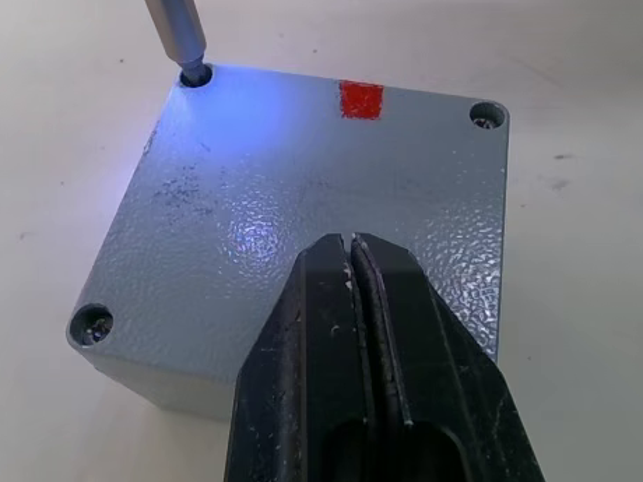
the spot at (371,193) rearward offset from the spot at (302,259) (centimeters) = 2.3
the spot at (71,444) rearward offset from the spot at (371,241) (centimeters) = 4.1
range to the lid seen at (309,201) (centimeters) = 11.2
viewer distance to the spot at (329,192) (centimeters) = 11.3
